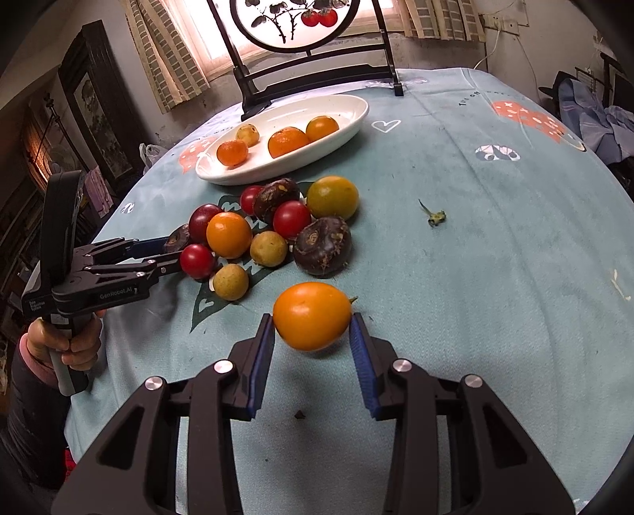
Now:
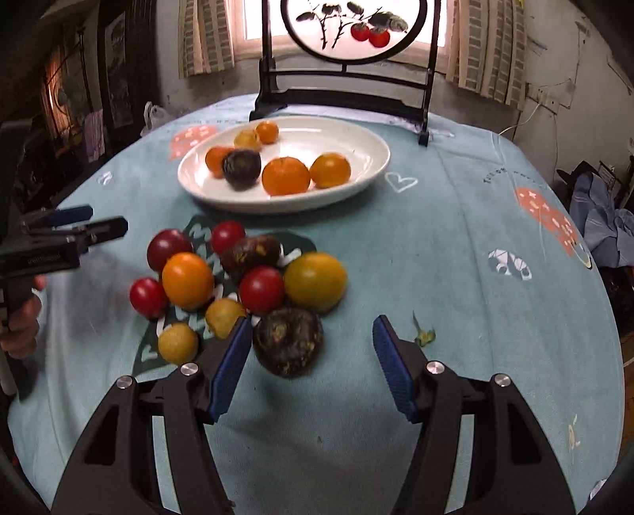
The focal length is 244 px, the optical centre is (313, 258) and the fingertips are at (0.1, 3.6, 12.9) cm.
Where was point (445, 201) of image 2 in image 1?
[428, 127]
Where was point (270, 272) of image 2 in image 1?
[294, 203]
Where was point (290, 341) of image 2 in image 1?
[322, 237]
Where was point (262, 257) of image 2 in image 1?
[285, 193]
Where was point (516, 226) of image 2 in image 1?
[497, 128]
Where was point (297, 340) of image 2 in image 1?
[328, 233]
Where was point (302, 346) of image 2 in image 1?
[333, 237]
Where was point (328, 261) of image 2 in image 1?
[338, 179]
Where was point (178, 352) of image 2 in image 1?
[232, 283]
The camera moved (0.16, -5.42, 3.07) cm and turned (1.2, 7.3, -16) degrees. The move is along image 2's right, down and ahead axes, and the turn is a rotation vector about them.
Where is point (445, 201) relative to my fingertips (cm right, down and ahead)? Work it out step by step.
Same point in image 1: (428, 127)
Lens distortion: too large to triangulate
Depth ≈ 24.3 cm
Right of the camera ≈ 15.0 cm
Down from the camera ≈ -6.6 cm
Offset = (right, down, depth) - fingertips = (15.0, -6.6, 24.3) - (0.1, 3.6, 12.9) = (14.9, -10.2, 11.4) cm
Between the fingers? no
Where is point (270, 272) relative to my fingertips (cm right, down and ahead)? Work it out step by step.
Same point in image 1: (294, 203)
Lens distortion: small
Without the rotation = (294, 203) rotated by (-1.2, -7.3, 16) degrees = (278, 200)
Disparity in y = 200 - 272 = -72 px
Pixels from centre = 200 - 258 = -58 px
Depth = (focal length × move down - pixels from centre × move ahead) / disparity = (244 × (-5.42) - (-58) × 3.07) / (-72) = (-1322.48 - (-178.06)) / (-72) = -1144.42 / (-72) = 15.9 cm
Right of the camera = (x - centre x) × depth / focal length = (270 - 313) × 15.9 / 244 = -2.8 cm
Down from the camera = (y - centre y) × depth / focal length = (272 - 258) × 15.9 / 244 = 0.9 cm
Offset = (right, down, depth) - fingertips = (-2.8, 0.9, 15.9) - (0.1, 3.6, 12.9) = (-2.9, -2.7, 3.0) cm
Between the fingers? no
